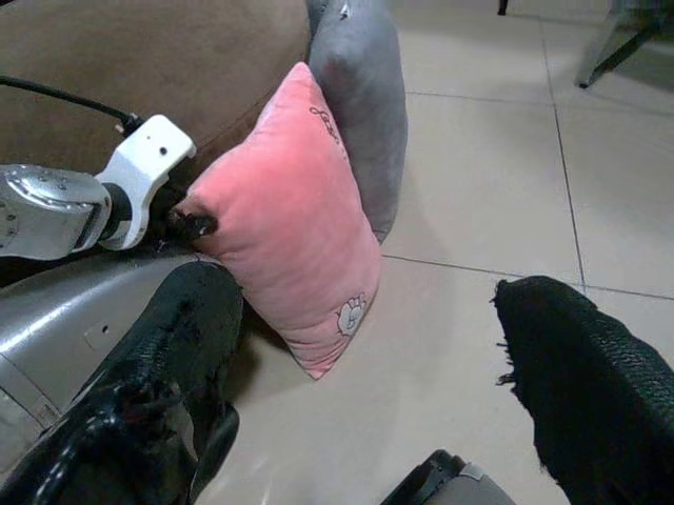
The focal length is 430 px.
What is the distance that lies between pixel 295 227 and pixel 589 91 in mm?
1002

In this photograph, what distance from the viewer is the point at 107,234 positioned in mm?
345

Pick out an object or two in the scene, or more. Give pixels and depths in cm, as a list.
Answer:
- pink pillow (284, 233): 48.0 cm

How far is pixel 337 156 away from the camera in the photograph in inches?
22.19

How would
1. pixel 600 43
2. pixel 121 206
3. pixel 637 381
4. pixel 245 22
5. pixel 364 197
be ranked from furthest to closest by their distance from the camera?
pixel 600 43 → pixel 364 197 → pixel 245 22 → pixel 121 206 → pixel 637 381

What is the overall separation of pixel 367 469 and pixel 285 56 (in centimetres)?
59.7

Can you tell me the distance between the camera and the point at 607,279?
0.761 meters

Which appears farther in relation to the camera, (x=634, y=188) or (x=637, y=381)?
(x=634, y=188)

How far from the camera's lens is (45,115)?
15.72 inches

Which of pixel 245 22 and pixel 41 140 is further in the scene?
pixel 245 22

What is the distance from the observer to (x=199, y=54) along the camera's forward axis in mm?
502

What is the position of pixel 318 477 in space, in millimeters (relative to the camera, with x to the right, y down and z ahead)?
(-21, 319, 604)

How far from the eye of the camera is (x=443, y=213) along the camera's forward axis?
34.08 inches

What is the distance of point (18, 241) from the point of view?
0.286m

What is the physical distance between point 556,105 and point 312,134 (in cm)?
82.8

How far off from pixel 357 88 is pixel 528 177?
52.1 cm

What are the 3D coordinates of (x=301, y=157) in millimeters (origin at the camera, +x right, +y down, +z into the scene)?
(-37, -109, 496)

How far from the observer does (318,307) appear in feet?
1.921
